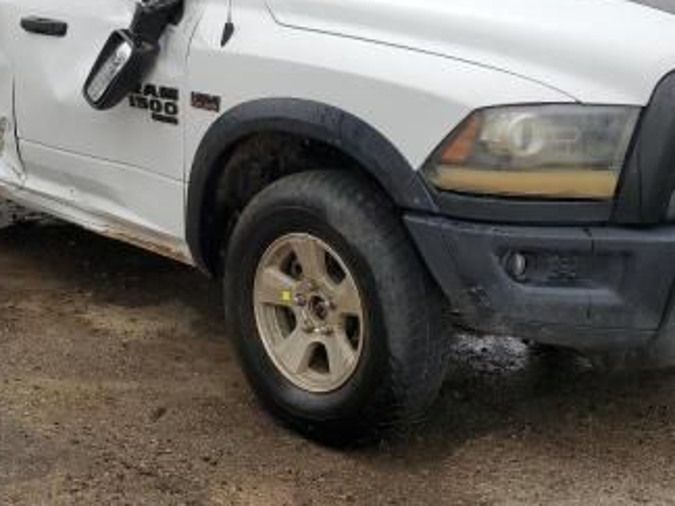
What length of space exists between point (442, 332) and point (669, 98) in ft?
2.93

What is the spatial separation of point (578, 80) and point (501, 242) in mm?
467

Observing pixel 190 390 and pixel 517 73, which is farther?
pixel 190 390

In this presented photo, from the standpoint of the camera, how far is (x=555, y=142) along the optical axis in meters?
2.86

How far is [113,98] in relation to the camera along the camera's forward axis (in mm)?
3823

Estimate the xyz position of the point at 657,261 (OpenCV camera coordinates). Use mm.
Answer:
(814, 19, 2856)

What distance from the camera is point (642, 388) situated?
4058 millimetres

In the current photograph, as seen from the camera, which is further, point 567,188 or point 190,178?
point 190,178

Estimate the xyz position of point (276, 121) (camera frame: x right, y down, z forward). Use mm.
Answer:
(-186, -397, 3324)

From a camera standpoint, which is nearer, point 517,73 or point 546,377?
point 517,73

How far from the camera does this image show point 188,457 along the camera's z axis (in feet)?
11.1

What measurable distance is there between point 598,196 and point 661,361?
0.50 m

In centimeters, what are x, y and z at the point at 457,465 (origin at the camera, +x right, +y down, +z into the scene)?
(36, 64, 340)

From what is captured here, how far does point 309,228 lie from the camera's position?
3254 millimetres

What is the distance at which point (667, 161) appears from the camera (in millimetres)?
2836

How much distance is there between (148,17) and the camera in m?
3.65

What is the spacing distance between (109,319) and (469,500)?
6.61 ft

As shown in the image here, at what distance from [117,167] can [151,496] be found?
1351 millimetres

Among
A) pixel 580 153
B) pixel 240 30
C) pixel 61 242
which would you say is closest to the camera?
pixel 580 153

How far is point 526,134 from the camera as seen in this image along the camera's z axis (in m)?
2.87

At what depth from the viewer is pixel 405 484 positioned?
10.7 ft

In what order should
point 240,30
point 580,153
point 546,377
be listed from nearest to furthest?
1. point 580,153
2. point 240,30
3. point 546,377

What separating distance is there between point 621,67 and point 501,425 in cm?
136
